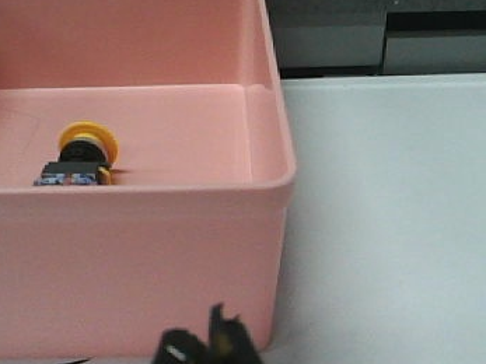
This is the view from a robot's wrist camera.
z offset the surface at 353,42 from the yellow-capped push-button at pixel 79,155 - 0.169 m
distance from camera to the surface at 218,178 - 0.456 m
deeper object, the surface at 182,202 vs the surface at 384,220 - the surface at 384,220
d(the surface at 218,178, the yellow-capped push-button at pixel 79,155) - 0.094 m
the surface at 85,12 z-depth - 0.540 m
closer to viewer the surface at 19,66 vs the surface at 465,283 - the surface at 465,283
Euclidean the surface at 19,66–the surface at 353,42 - 0.279 m
